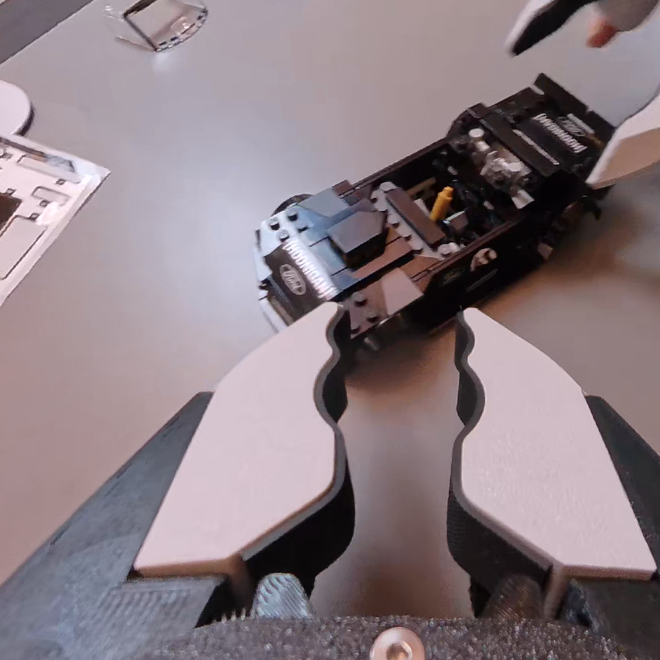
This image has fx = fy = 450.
[INFO] the spot at (50, 242) z distance from camera: 234 millimetres.
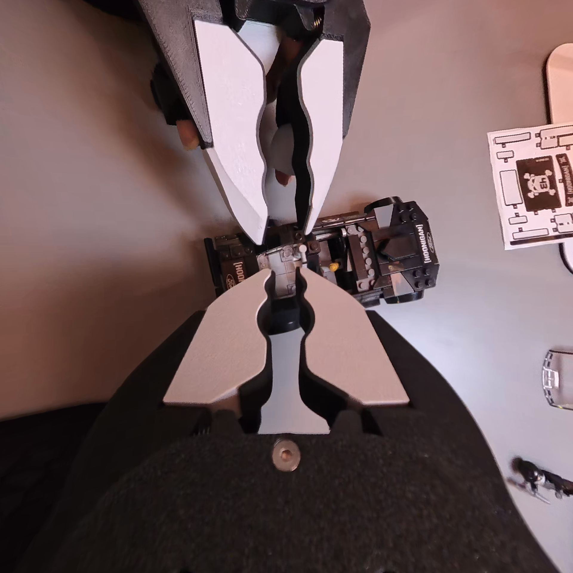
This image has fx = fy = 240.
[INFO] the white sticker sheet near (533, 186) z distance from camera: 217 millimetres.
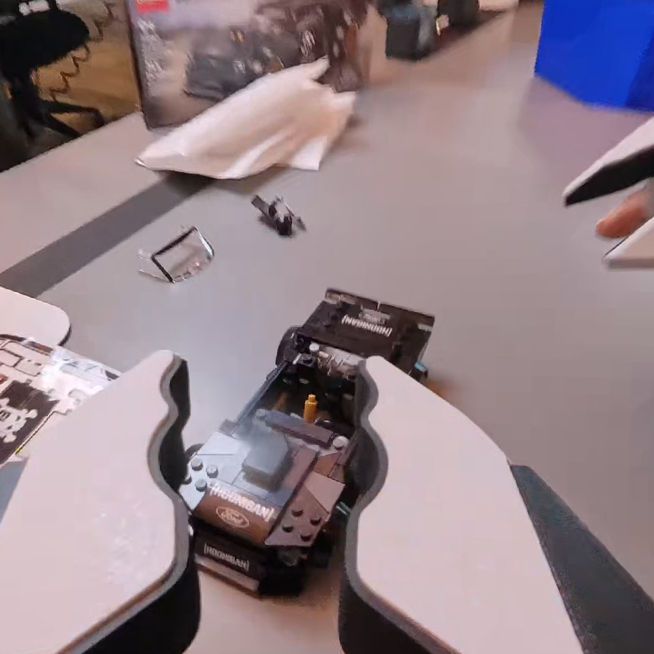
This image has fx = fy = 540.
[INFO] the spot at (537, 606) z distance from camera: 68 millimetres.
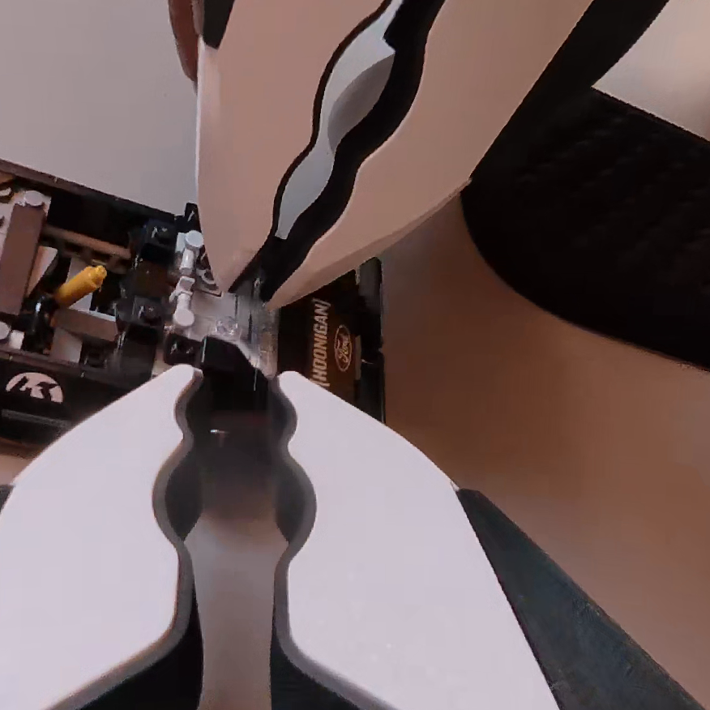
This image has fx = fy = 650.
[INFO] the spot at (531, 173) z distance from camera: 285 millimetres.
